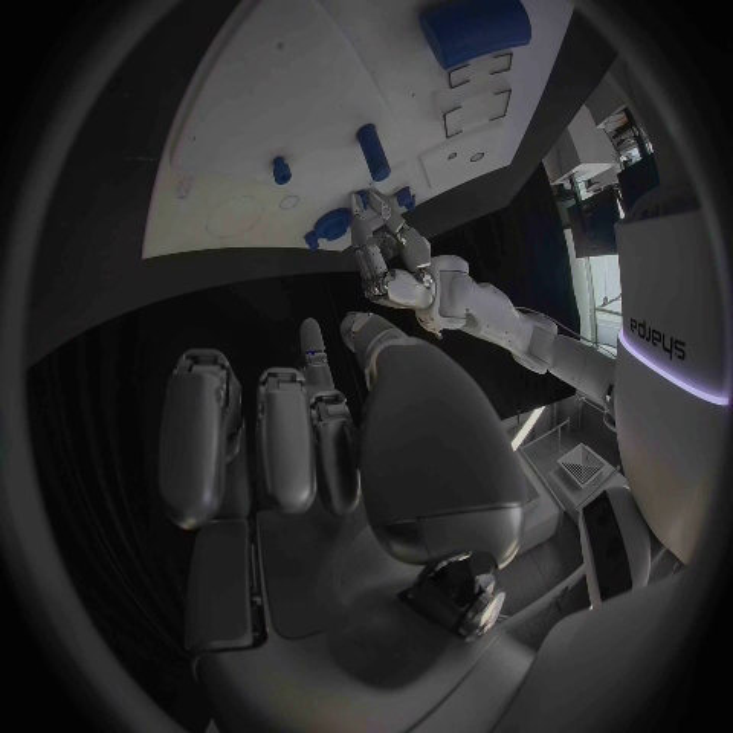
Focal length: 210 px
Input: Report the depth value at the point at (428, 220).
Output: ~46.9 centimeters
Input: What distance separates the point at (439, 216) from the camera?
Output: ~45.8 centimeters
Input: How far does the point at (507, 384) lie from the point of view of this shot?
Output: ~127.7 centimeters
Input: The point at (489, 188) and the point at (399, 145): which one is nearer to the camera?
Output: the point at (399, 145)
